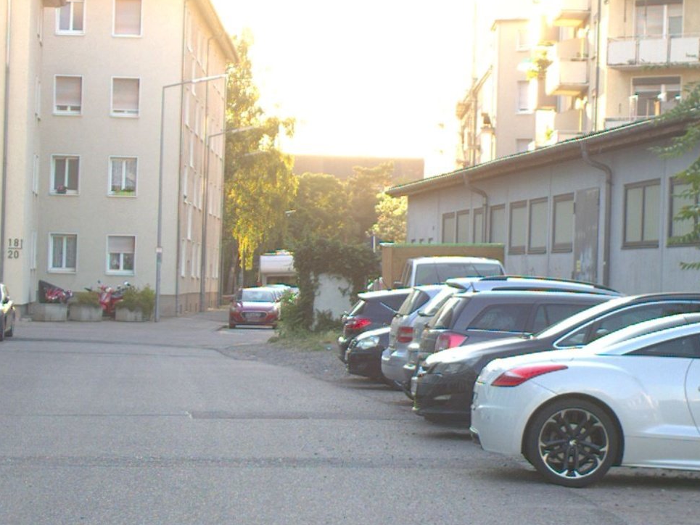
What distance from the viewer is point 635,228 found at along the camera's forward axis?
132 ft

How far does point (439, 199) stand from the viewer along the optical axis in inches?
2486

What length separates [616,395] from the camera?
18832 millimetres

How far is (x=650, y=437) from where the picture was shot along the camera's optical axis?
60.9 feet

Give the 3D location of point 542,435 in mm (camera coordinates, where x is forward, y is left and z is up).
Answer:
(18700, -1449, -1294)

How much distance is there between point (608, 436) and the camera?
18657 millimetres

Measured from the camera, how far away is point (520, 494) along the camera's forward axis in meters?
17.4

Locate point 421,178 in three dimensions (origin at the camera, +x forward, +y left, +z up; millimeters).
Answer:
(63775, -1823, 2134)

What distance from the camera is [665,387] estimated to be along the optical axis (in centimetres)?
1862

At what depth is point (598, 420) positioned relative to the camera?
18.7 metres

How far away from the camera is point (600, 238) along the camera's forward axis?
141 feet
